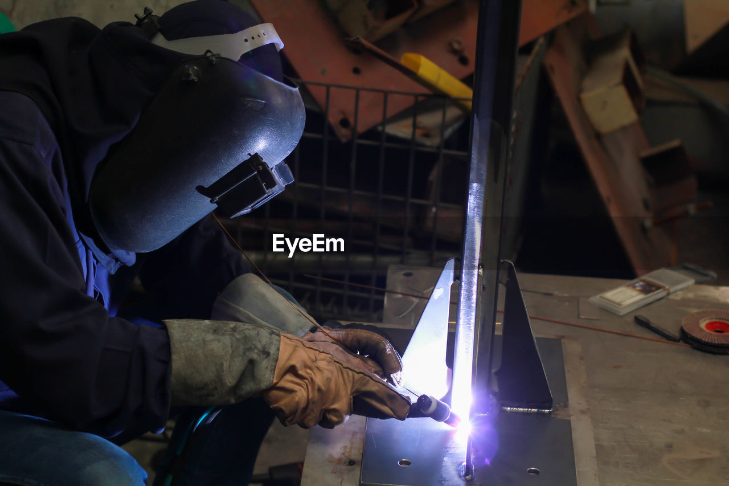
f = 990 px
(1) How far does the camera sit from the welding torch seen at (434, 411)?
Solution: Depth: 4.3 feet.
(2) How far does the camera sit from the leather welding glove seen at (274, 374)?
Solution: Depth: 4.2 feet.
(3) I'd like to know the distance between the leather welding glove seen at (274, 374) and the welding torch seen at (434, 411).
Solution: Just about 0.7 feet.
